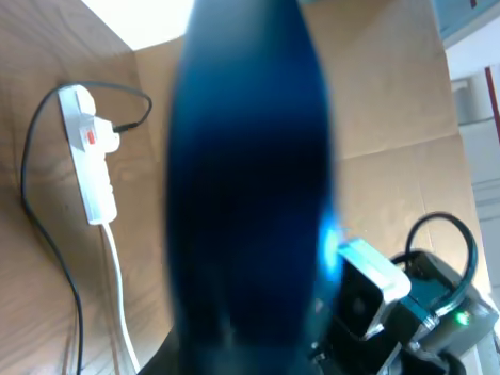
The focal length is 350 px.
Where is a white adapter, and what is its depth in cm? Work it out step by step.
Location: (92, 135)
Endpoints: (81, 87), (112, 218)
Size in pixels = √((112 - 81)² + (218 - 87)²) = 135 px
Actual size ≈ 20.3 cm
Depth = focal length · actual size / size in pixels = 350 · 20.3 / 135 = 52.6 cm
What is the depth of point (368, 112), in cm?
86.7
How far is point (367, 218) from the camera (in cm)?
89.4
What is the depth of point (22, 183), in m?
0.381
